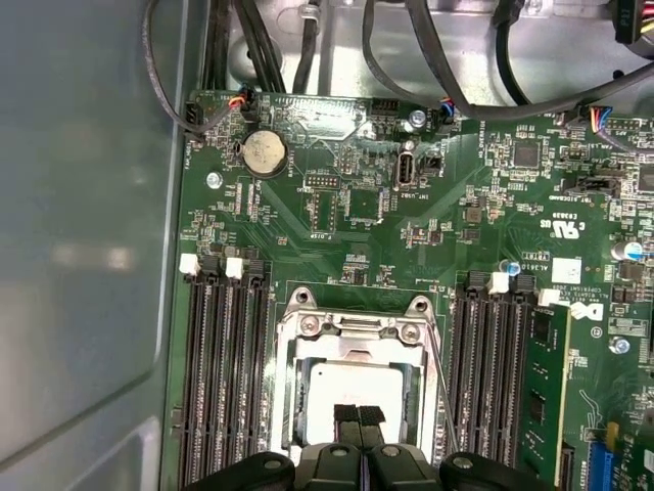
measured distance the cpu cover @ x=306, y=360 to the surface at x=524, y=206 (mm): 125
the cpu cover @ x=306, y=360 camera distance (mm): 186
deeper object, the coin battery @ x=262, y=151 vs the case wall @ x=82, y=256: coin battery
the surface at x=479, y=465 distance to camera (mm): 100
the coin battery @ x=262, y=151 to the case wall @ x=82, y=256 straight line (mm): 89
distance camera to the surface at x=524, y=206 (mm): 188
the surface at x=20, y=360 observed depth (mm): 107
